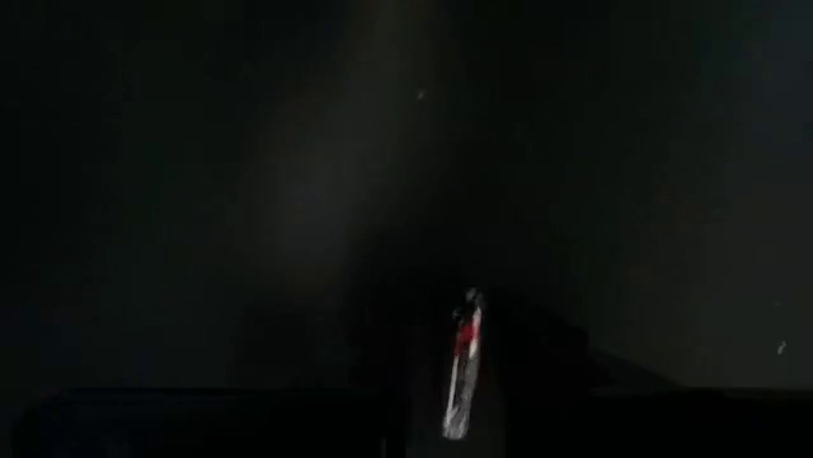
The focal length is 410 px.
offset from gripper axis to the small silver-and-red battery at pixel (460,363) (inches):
0.2 right, 1.2 down
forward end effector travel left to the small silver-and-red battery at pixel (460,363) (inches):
0.5
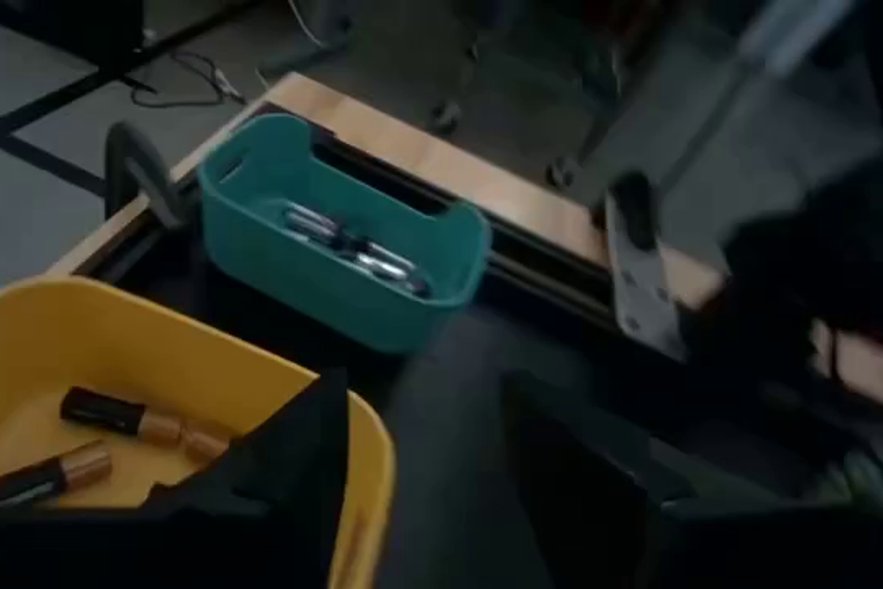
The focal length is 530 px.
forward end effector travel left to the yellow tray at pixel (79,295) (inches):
3.6
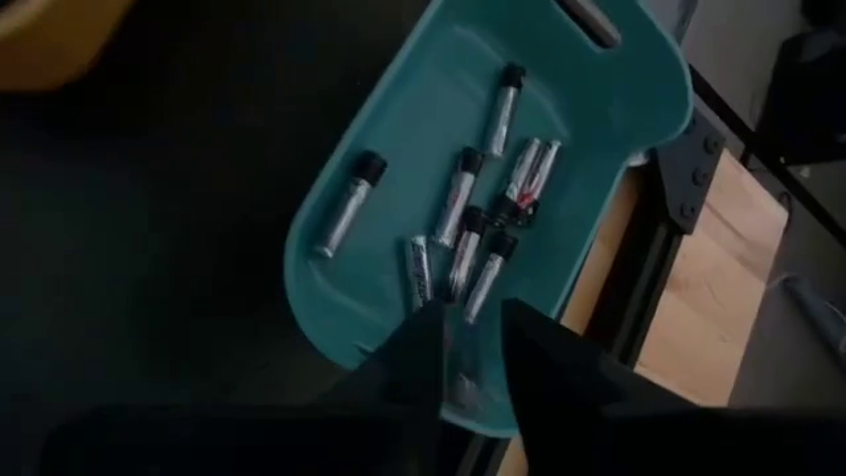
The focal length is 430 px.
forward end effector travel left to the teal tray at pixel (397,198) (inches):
2.9
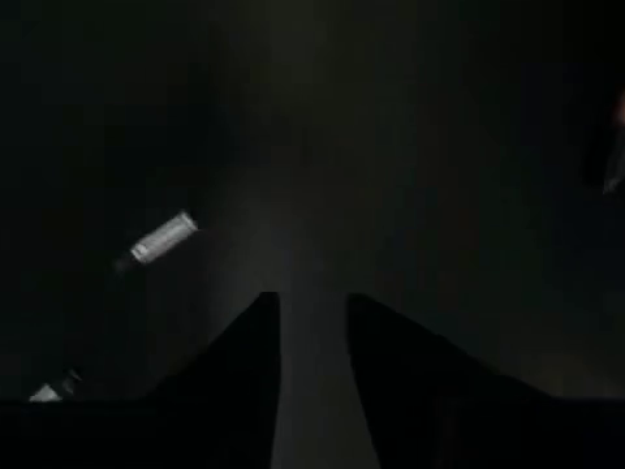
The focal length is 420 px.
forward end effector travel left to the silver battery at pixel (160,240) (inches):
3.8
